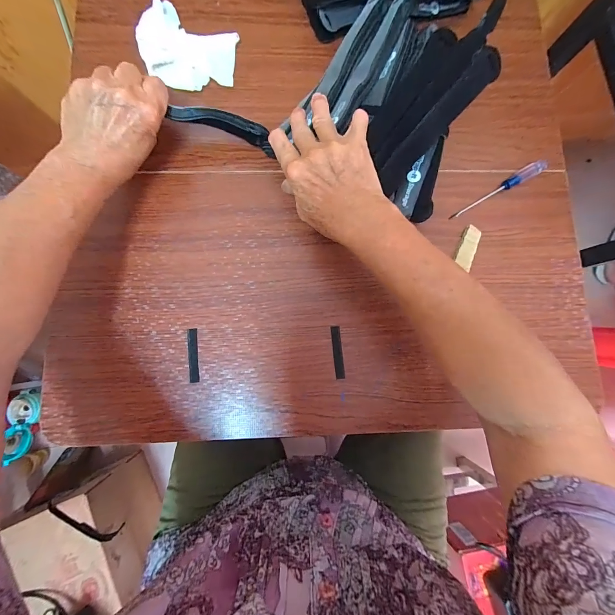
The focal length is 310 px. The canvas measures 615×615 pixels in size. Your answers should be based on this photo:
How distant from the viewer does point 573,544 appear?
16.7 centimetres

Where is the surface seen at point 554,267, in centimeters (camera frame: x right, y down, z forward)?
(28.2, -4.8, 35.9)

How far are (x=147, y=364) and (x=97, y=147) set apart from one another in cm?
20.6

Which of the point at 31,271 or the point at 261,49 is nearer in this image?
the point at 31,271

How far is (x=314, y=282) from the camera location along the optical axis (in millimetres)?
337

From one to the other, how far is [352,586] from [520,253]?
0.363 m

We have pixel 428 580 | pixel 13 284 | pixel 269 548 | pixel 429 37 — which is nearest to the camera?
pixel 13 284

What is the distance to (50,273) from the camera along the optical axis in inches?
8.70

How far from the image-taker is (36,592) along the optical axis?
544 millimetres

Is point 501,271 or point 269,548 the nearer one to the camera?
point 269,548

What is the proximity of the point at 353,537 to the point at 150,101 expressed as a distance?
1.473ft

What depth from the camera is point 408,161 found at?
1.012ft

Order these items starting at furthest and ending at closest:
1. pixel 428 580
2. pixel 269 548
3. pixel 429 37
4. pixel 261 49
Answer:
pixel 261 49
pixel 429 37
pixel 269 548
pixel 428 580

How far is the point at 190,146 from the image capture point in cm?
34.1

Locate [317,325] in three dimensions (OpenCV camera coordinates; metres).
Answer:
(0.010, 0.019, 0.331)

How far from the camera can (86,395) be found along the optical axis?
299mm

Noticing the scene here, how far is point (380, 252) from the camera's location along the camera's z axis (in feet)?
0.801

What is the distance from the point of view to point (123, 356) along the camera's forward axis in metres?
0.307

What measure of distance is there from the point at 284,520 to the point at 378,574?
0.315ft

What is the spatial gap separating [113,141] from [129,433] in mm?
273

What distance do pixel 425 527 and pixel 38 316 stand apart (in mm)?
488

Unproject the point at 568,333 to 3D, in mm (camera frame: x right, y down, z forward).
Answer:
(290, 28, 353)

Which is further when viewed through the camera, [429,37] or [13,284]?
[429,37]
